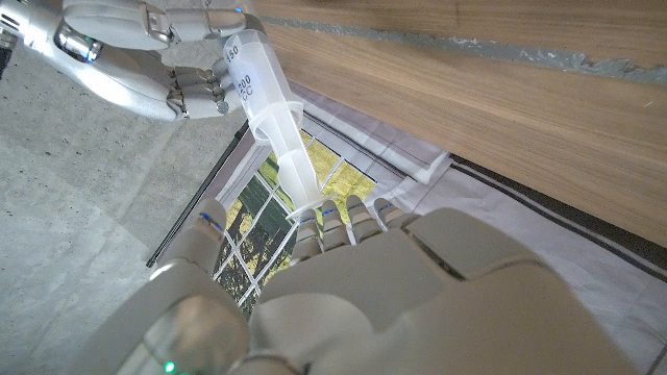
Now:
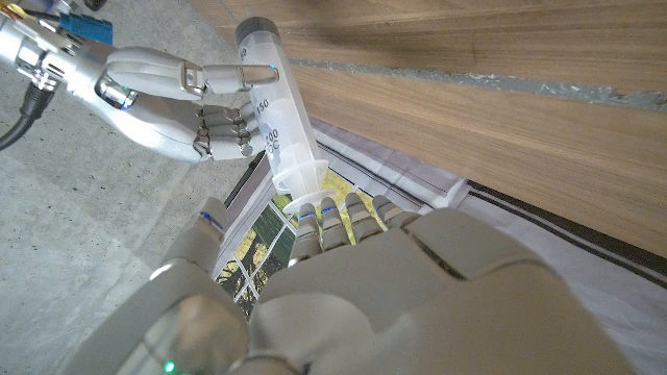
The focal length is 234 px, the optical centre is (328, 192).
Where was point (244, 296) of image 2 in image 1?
[230, 264]
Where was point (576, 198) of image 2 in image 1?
[547, 170]
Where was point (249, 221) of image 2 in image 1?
[235, 191]
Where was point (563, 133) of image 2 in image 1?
[538, 104]
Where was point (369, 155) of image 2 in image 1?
[356, 127]
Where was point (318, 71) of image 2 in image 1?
[304, 33]
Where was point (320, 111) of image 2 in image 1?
[308, 79]
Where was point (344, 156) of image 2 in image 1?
[331, 127]
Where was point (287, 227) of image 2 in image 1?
[273, 198]
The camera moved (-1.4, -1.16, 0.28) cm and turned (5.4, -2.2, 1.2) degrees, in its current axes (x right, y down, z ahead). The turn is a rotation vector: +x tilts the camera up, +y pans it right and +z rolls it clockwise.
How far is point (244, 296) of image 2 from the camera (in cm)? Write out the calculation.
Match in image 1: (230, 264)
Lens distortion: small, but non-square pixels can throw off triangulation
Estimated depth ≈ 67.1 cm
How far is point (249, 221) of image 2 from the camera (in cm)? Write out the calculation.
Match in image 1: (235, 191)
Lens distortion: small
Without the rotation = (235, 191) rotated by (-5.4, 2.2, -1.2) degrees = (245, 215)
Parallax in y = 215 − 221 = -6 px, too small to triangulate
Estimated depth ≈ 79.7 cm
